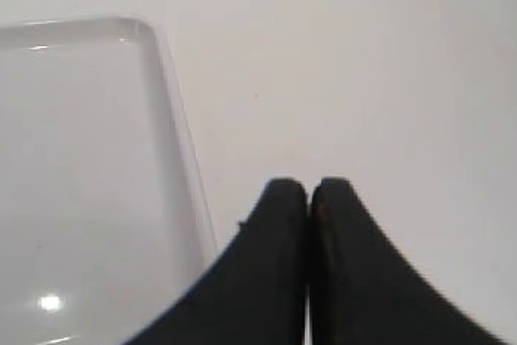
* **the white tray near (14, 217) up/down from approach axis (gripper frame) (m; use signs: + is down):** 0.118
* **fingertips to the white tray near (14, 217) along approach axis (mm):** 207
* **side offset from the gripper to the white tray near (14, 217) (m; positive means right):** -0.134
